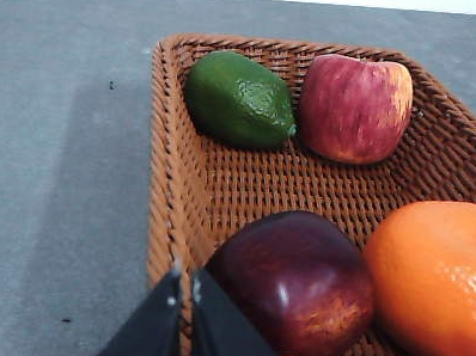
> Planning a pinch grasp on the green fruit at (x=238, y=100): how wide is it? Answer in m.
about 0.058m
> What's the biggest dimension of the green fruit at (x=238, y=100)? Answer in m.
about 0.084m
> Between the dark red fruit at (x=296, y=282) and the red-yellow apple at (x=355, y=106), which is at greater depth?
the red-yellow apple
